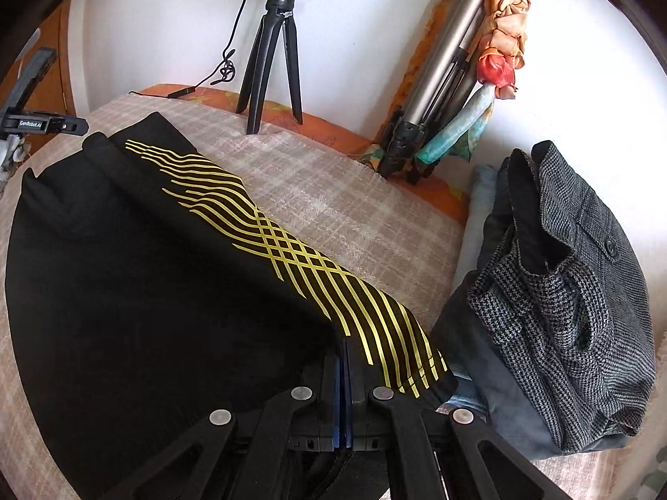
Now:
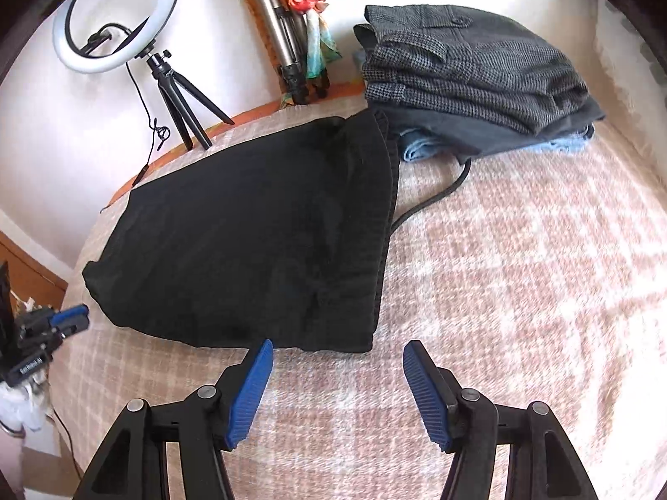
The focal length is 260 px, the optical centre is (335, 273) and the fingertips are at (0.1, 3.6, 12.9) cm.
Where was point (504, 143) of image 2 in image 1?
[526, 444]
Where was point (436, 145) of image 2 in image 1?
[475, 409]
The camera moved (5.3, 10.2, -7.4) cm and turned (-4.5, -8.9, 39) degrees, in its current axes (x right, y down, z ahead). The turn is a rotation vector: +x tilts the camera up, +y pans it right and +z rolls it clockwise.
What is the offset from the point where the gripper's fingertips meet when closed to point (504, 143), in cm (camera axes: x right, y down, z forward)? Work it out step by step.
Same point in image 1: (526, 444)
Lens distortion: too large to triangulate
Depth by eye ≈ 15.7 cm
Right of the camera ≈ 13.5 cm
Down from the camera ≈ -10.4 cm
From the fingertips = (right, down, depth) - fingertips = (13.5, -10.4, 15.7) - (0.1, 3.6, 12.9) = (13.4, -14.0, 2.8) cm
Between the fingers? no
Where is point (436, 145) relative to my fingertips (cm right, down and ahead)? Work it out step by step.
Same point in image 1: (475, 409)
Lens distortion: too large to triangulate
Depth by eye ≈ 18.4 cm
Right of the camera ≈ 8.3 cm
Down from the camera ≈ -10.5 cm
From the fingertips = (right, down, depth) - fingertips = (8.3, -10.5, 18.4) - (0.1, 3.6, 12.9) = (8.2, -14.1, 5.5) cm
Between the fingers? no
